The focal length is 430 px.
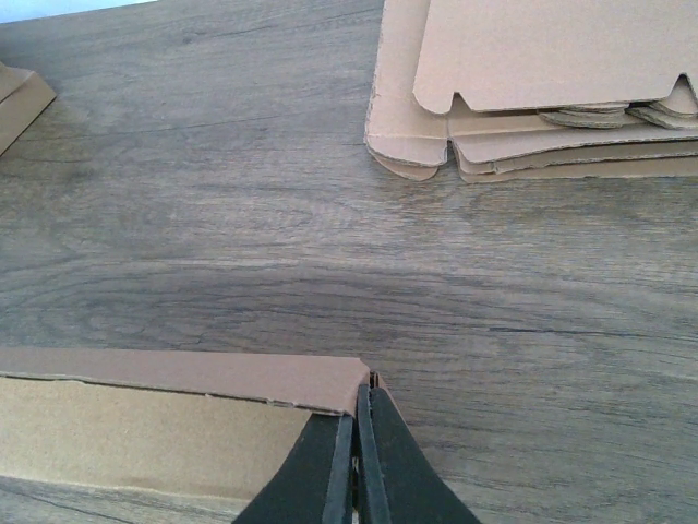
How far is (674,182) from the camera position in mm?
253

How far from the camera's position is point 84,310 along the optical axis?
302mm

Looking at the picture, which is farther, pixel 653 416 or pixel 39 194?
pixel 39 194

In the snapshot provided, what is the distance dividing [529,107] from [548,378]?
162 mm

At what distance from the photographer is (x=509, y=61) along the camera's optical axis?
0.293 meters

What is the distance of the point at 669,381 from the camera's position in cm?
20.3

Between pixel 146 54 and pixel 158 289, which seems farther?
pixel 146 54

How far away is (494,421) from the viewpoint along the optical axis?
211 millimetres

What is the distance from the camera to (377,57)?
35.5cm

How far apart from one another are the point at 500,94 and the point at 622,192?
3.85 inches

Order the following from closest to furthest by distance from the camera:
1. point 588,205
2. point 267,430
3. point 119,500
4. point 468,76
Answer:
point 267,430, point 119,500, point 588,205, point 468,76

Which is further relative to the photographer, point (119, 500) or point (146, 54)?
point (146, 54)

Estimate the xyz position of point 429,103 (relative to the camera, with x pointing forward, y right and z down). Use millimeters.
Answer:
(289, 56, -108)

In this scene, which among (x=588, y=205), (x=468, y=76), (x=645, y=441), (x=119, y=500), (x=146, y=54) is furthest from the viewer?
(x=146, y=54)

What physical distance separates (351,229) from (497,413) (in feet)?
0.468

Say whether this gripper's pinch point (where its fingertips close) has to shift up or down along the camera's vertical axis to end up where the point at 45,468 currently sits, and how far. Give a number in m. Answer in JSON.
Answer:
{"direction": "down", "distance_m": 0.020}

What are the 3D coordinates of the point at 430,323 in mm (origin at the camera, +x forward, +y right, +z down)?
(243, 48, 35)

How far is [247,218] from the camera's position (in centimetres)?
31.1

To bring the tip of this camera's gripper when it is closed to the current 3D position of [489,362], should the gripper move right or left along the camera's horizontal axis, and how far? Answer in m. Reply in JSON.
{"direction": "right", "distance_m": 0.074}

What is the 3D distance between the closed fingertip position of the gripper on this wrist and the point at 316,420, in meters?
0.020

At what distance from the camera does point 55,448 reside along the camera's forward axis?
0.358 feet

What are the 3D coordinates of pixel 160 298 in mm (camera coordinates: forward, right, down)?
(292, -128, 25)

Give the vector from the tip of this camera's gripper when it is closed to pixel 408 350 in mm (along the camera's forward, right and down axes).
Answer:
(142, 33, 15)

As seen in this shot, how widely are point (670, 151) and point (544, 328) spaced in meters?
0.122

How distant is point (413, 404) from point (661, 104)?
0.219 meters

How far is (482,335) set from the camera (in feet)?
0.764

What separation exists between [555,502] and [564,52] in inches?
10.64
